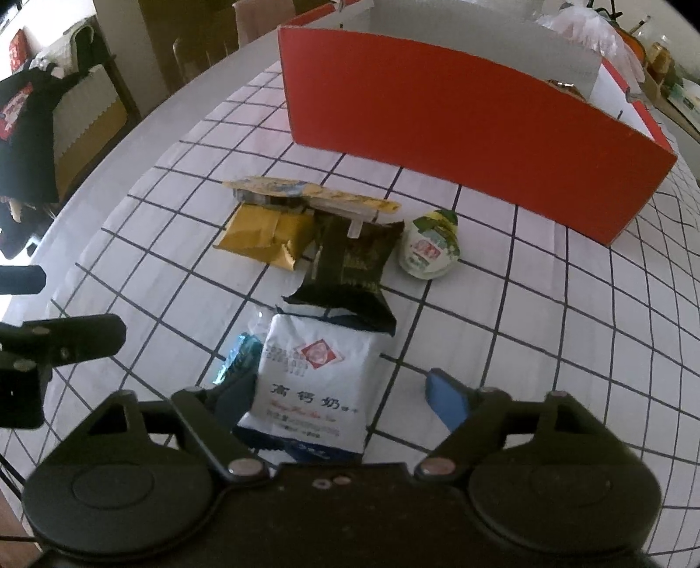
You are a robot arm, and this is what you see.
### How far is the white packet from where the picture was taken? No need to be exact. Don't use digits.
one hundred forty-six millimetres

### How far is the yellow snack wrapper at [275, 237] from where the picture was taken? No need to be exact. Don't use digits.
one hundred eighty-one millimetres

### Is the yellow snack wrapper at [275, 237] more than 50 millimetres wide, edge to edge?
no

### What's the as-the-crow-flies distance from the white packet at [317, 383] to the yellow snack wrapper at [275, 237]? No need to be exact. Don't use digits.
eighty-six millimetres

